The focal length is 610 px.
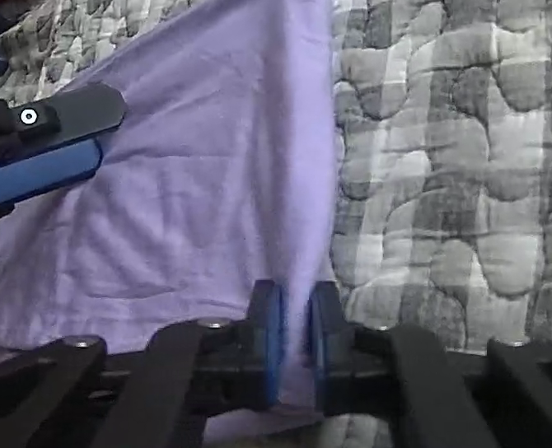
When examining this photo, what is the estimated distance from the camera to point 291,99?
0.625ft

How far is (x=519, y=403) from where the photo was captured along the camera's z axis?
7.5 centimetres

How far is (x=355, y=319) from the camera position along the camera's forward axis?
16.4 centimetres

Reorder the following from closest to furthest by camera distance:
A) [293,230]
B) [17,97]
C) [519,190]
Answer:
[519,190] < [293,230] < [17,97]

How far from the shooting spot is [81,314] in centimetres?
22.3

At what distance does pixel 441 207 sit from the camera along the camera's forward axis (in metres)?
0.161

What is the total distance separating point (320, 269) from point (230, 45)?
9.8cm

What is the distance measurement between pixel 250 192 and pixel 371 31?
2.60 inches

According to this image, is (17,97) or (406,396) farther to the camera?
(17,97)

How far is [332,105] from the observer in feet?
0.620

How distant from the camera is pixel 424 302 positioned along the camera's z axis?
15.6 centimetres

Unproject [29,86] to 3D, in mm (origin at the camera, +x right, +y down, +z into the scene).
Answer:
(-162, -86, 370)

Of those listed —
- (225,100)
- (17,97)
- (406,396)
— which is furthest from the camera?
(17,97)

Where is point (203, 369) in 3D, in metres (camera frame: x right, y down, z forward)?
(-0.011, 0.023, 0.093)

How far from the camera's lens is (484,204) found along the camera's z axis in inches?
6.03

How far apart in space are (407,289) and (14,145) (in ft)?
0.426

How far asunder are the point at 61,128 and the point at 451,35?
133mm

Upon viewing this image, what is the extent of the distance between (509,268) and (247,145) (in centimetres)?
9.6

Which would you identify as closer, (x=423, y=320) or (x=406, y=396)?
(x=406, y=396)

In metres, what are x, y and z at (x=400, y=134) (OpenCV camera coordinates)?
(0.036, -0.026, 0.175)

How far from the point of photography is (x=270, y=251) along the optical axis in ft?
0.586

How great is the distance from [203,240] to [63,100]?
7.0cm

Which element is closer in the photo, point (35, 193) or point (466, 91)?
point (466, 91)
